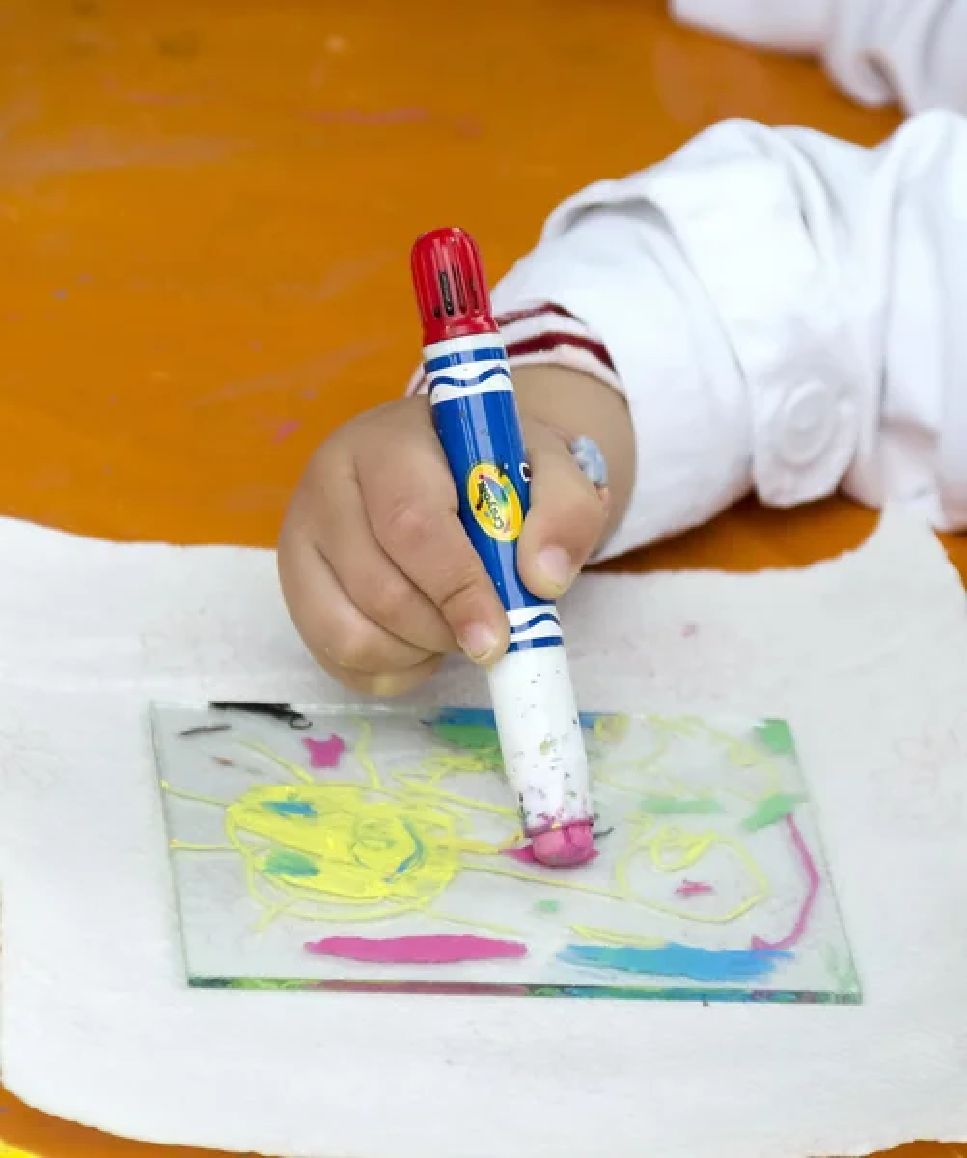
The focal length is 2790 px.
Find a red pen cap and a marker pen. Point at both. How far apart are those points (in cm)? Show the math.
Red pen cap: pixel (450, 286), depth ≈ 52.3 cm
Marker pen: pixel (495, 537), depth ≈ 52.2 cm
Gap across the image ≈ 4.8 cm
Depth gap = 52.3 - 52.2 = 0.1 cm
Distance = √(gap across the image² + depth gap²) = √(4.8² + 0.1²) = 4.8 cm
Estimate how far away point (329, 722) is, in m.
0.558
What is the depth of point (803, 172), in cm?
65.6
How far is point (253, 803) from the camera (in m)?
0.530
